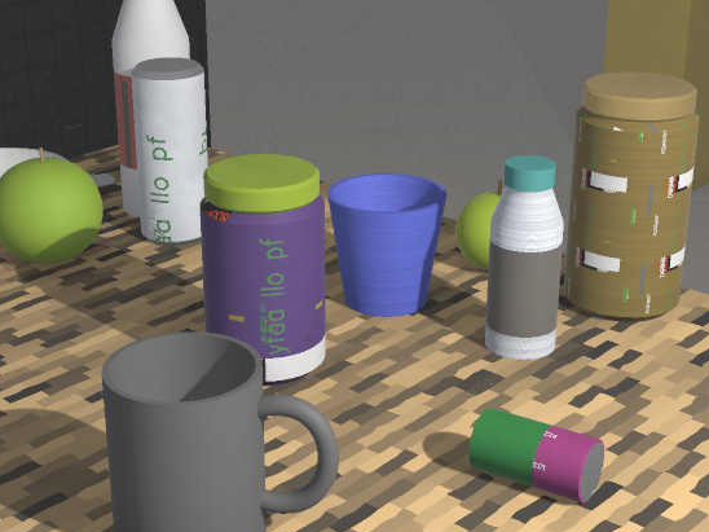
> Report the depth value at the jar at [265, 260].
73.3 cm.
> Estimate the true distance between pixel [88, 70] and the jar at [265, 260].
141.1 cm.
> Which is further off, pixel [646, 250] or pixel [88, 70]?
Pixel [88, 70].
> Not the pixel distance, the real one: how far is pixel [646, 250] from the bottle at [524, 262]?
9.8 cm.
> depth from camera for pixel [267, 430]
72.2 cm.
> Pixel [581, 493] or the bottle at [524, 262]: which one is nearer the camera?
Pixel [581, 493].
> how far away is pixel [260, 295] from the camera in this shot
74.1 cm.
